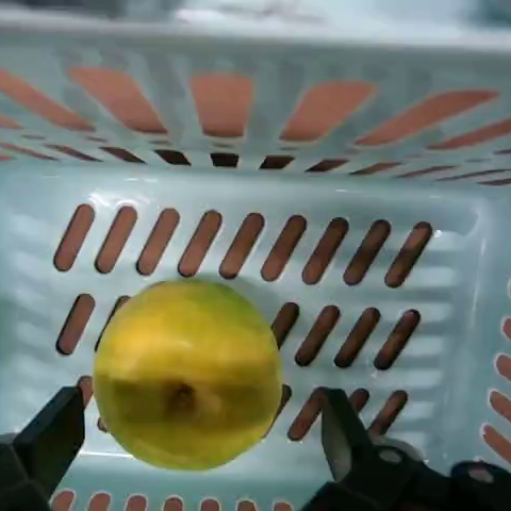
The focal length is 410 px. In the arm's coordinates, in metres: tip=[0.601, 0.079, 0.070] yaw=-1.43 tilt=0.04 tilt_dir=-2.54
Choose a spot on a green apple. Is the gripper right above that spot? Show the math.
Green apple: at (187, 375)
Going straight down, the gripper lands at: (206, 392)
Gap right in the picture ≈ -0.007 m
Gap up in the picture ≈ 0.007 m
Picture right, in the arm's axes = (cos(yaw), sin(yaw)) = (cos(-1.43), sin(-1.43)) = (0.140, -0.990)
Picture up, in the arm's axes = (-sin(yaw), cos(yaw)) = (0.990, 0.140)
Move = gap right × picture right + gap up × picture up = -0.007 × (0.140, -0.990) + 0.007 × (0.990, 0.140) = (0.006, 0.008) m
Target = tip + move = (0.601, 0.079) + (0.006, 0.008) = (0.607, 0.087) m
Distance to move = √(0.006² + 0.008²) = 0.010 m
Lined up (within 0.02 m)? 0.010 < 0.02, so yes
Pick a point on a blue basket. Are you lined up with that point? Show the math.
Blue basket: at (481, 230)
Going straight down, the gripper lands at: (206, 392)
Gap right in the picture ≈ 0.138 m
Gap up in the picture ≈ 0.056 m
Picture right, in the arm's axes = (cos(yaw), sin(yaw)) = (cos(-1.43), sin(-1.43)) = (0.140, -0.990)
Picture up, in the arm's axes = (-sin(yaw), cos(yaw)) = (0.990, 0.140)
Move = gap right × picture right + gap up × picture up = 0.138 × (0.140, -0.990) + 0.056 × (0.990, 0.140) = (0.075, -0.129) m
Target = tip + move = (0.601, 0.079) + (0.075, -0.129) = (0.676, -0.050) m
Distance to move = √(0.075² + (-0.129)²) = 0.149 m
Lined up (within 0.02 m)? 0.149 ≥ 0.02, so no
